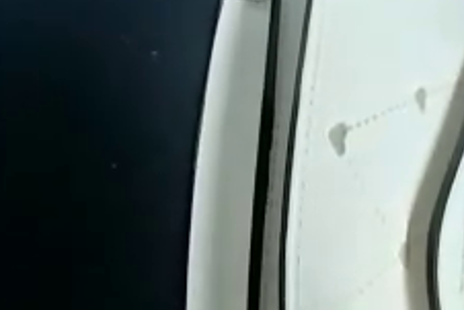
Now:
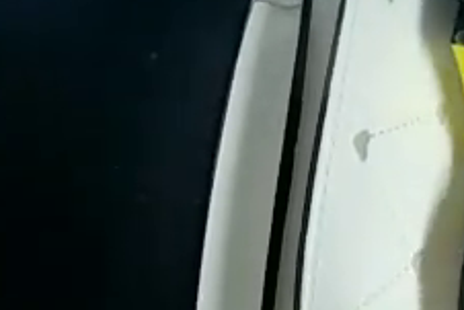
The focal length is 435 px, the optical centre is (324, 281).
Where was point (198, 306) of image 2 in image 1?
[196, 304]
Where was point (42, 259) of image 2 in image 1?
[41, 256]
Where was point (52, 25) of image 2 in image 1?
[52, 25]
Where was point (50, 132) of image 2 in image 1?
[49, 130]
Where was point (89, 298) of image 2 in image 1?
[87, 295]
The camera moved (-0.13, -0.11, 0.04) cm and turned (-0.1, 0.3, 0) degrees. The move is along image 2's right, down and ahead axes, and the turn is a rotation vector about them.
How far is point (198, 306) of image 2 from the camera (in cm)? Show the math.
Match in image 1: (196, 304)
Lens distortion: too large to triangulate
Depth ≈ 12.7 cm
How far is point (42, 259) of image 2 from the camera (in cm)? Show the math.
Match in image 1: (41, 256)
Lens distortion: too large to triangulate
Depth ≈ 9.9 cm
